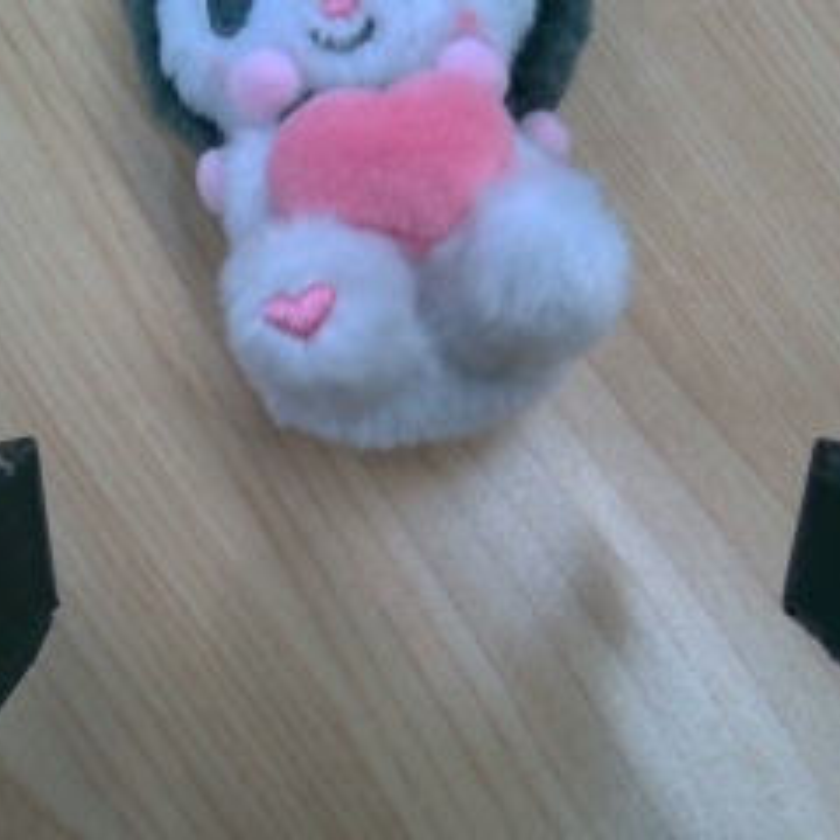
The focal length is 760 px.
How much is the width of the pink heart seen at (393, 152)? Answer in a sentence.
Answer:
The width across the pink heart seen at (393, 152) works out to 0.027 meters.
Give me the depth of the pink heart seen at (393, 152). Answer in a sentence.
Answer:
Looking through the camera, the pink heart seen at (393, 152) is about 0.091 meters away.
